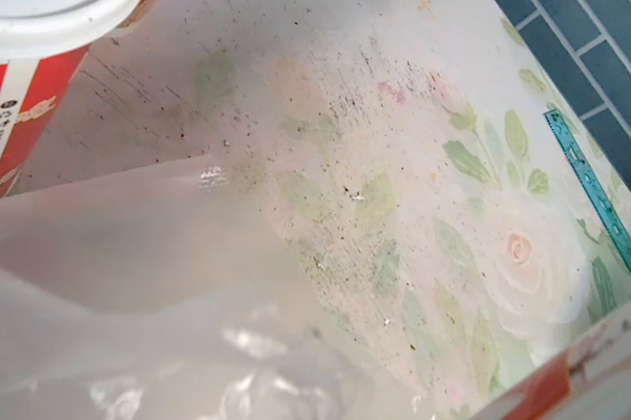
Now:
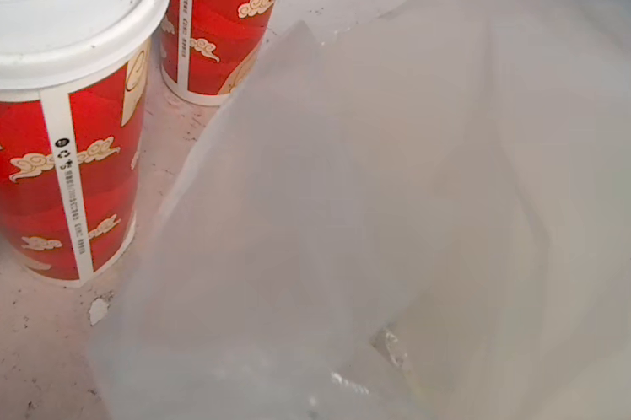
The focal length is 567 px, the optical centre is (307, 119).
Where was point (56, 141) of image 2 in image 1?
[3, 102]
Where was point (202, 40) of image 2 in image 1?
out of view
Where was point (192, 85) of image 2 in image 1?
hidden
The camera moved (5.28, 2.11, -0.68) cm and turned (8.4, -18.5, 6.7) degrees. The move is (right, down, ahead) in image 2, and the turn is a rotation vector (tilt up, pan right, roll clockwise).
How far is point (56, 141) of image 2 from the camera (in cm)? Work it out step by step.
Same point in image 1: (3, 102)
Lens distortion: small
Without the rotation = (3, 102) rotated by (-8.4, 18.5, -6.7) degrees = (213, 205)
Shift in x = 213 − 56 = 157 px
Pixels from centre = 213 − 307 = -94 px
Depth = (focal length × move right − pixels from centre × move ahead) ÷ shift = (567 × 5.28 − (-94) × (-0.68)) ÷ 157 = (2993.76 − 63.92) ÷ 157 = 2929.84 ÷ 157 = 18.7 cm
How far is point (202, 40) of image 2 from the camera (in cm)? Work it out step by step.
Same point in image 1: out of view, so can't triangulate
Depth ≈ 32.2 cm
